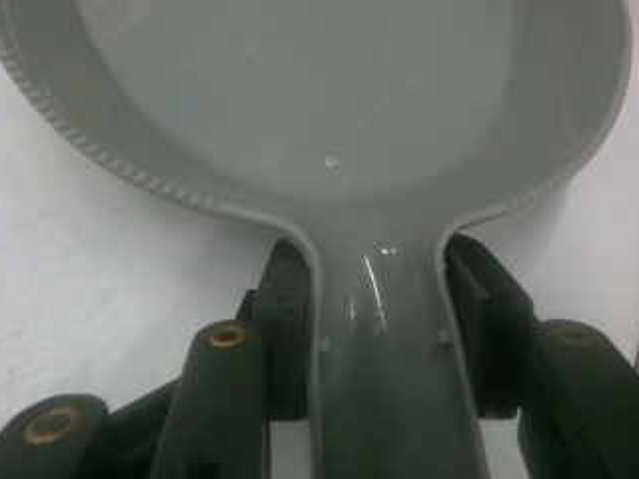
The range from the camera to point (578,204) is 0.137 meters.
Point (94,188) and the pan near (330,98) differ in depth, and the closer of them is point (94,188).
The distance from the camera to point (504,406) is 0.075 meters.
